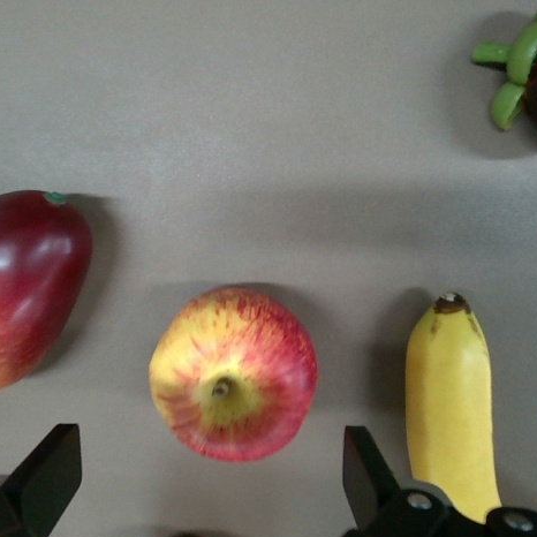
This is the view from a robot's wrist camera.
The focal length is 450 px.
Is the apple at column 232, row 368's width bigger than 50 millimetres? yes
